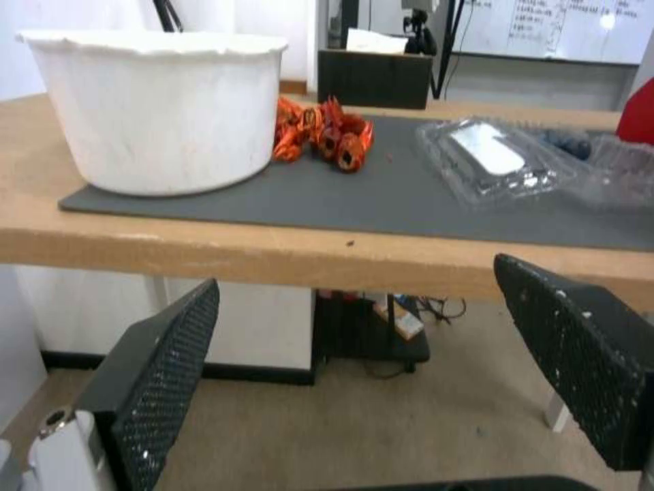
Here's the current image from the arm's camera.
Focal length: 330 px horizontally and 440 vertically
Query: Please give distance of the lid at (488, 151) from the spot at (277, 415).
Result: roughly 925 millimetres
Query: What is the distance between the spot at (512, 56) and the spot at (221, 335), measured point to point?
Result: roughly 2625 millimetres
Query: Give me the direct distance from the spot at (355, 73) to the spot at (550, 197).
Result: roughly 437 millimetres
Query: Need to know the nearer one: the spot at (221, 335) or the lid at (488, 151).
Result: the lid at (488, 151)
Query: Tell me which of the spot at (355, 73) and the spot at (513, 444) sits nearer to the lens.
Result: the spot at (355, 73)
